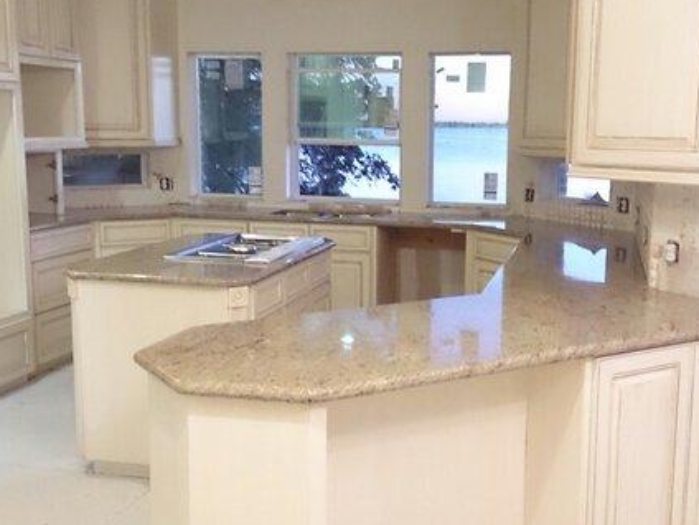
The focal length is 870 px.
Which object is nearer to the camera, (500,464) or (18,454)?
(500,464)

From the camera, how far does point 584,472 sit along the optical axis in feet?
8.35

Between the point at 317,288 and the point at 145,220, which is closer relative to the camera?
the point at 317,288

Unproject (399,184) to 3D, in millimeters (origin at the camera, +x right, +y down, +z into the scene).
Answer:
(370, -575, 6396)

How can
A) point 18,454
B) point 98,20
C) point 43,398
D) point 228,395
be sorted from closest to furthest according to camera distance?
point 228,395
point 18,454
point 43,398
point 98,20

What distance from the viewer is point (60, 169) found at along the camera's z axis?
5.69 m

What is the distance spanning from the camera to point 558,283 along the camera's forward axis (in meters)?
3.47

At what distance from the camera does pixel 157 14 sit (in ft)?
20.6

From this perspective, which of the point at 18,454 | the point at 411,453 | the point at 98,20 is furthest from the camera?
the point at 98,20

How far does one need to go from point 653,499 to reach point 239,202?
456 cm

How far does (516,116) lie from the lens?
579cm

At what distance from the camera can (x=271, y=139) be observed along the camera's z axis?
6.54m

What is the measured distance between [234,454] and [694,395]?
1466 millimetres

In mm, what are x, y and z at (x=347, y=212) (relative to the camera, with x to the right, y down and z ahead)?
(-17, -362, 6285)

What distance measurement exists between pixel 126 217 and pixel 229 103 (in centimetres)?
135

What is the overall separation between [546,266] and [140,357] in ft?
7.08

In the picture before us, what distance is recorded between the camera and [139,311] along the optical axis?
355 centimetres

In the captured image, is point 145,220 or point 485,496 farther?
point 145,220

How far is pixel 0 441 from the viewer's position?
4.13m

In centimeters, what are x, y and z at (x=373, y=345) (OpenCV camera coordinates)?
(7, 23, 241)

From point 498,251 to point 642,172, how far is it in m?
2.53

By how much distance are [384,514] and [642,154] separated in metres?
1.40

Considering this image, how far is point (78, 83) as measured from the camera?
222 inches
